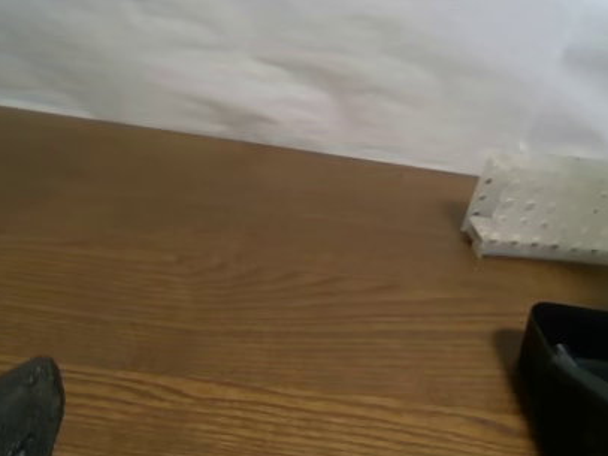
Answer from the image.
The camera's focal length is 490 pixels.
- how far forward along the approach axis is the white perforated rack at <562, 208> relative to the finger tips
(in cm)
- Approx. 35.5 cm.
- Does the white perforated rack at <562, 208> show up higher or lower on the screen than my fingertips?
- Higher.
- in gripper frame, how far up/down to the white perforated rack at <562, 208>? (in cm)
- Down by 13.0 cm.
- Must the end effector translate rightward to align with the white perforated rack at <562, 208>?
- Yes.
